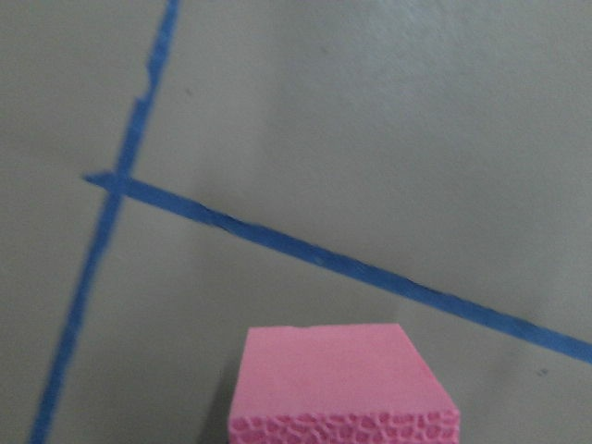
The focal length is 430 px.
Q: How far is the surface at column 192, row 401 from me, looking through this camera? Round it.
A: 23 cm
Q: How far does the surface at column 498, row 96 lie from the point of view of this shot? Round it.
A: 22 cm
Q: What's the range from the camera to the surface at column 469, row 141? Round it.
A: 22 cm
